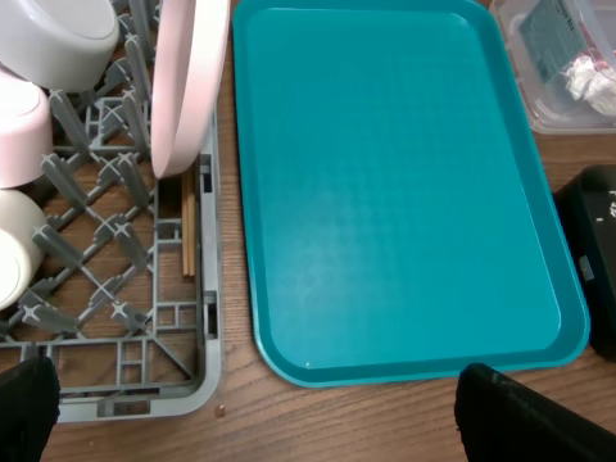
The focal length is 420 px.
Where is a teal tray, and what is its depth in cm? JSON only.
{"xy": [413, 280], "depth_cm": 37.8}
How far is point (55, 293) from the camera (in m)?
0.34
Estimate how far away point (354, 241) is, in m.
0.38
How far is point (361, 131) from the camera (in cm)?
42.3
